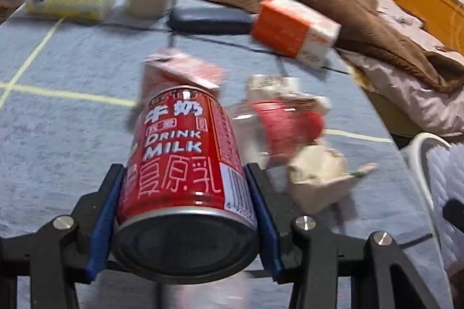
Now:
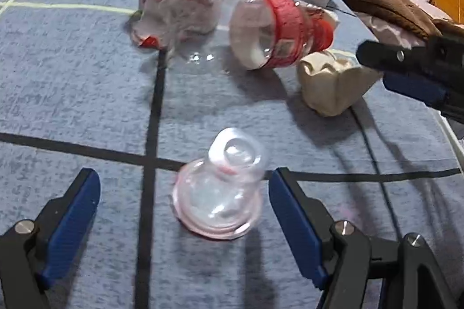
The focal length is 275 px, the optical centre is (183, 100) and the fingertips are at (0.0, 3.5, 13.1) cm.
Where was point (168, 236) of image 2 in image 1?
out of view
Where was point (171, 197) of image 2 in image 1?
[176, 299]
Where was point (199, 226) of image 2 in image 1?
out of view
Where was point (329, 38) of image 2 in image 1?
[320, 128]
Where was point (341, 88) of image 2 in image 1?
[322, 194]
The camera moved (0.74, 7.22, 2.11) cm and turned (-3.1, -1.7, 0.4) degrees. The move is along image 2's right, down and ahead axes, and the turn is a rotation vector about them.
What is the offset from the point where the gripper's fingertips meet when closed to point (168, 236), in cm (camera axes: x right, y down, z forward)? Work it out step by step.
Same point in image 1: out of view, so can't triangulate
Estimated depth ≈ 11.3 cm
Right of the camera ≈ -0.7 cm
Down from the camera ≈ 6.1 cm
From the fingertips = (right, down, depth) − fingertips = (-0.7, 6.1, 11.3) − (0.0, 3.5, 13.1) = (-0.7, 2.6, -1.8) cm
Between the fingers? no
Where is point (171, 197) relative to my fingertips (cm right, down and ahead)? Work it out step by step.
Same point in image 1: (176, 299)
Lens distortion: too large to triangulate
Estimated depth ≈ 12.8 cm
Right of the camera ≈ -0.6 cm
Down from the camera ≈ 4.7 cm
From the fingertips = (right, down, depth) − fingertips = (-0.6, 4.7, 12.8) − (0.0, 3.5, 13.1) = (-0.6, 1.2, -0.3) cm
Between the fingers? maybe
